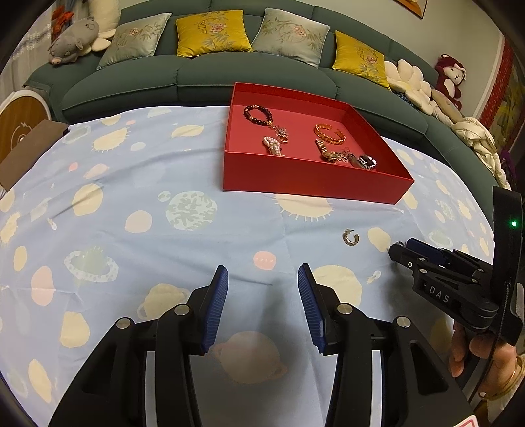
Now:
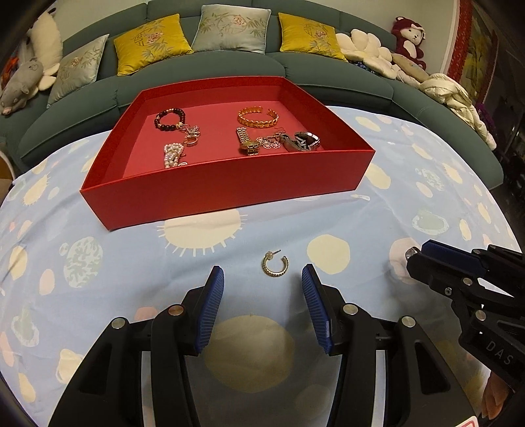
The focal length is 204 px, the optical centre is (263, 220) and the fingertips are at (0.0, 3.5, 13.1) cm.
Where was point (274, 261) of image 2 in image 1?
[350, 235]
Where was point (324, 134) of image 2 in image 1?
[379, 160]
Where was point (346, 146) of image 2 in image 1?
[394, 172]
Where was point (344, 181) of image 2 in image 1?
[389, 197]
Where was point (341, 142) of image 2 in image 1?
[391, 169]
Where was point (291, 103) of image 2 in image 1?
[353, 128]
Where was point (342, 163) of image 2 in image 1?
[390, 184]
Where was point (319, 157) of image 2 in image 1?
[375, 176]
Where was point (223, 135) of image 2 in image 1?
[305, 141]
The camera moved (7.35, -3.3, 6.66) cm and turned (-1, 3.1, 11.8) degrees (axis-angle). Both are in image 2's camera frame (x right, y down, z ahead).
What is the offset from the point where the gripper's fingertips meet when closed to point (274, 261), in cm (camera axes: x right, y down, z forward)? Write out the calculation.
Same point in image 1: (350, 235)
Lens distortion: too large to triangulate
Depth ≈ 13.8 cm
Right of the camera = (x - centre x) × depth / focal length = (274 - 263) × 13.8 / 204 = 0.7 cm
Down from the camera = (y - centre y) × depth / focal length = (261 - 220) × 13.8 / 204 = 2.8 cm
Offset = (right, down, depth) - fingertips = (0.7, 2.8, 13.8) - (0.0, 3.5, 13.1) = (0.7, -0.7, 0.7) cm
Between the fingers? maybe
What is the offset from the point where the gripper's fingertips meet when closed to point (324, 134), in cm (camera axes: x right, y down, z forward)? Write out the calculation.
Same point in image 1: (379, 160)
Lens distortion: too large to triangulate
Depth ≈ 22.0 cm
Right of the camera ≈ 7.2 cm
Down from the camera ≈ -10.2 cm
Offset = (right, down, depth) - fingertips = (7.2, -10.2, 22.0) - (0.0, 3.5, 13.1) = (7.2, -13.7, 8.9) cm
Between the fingers? no
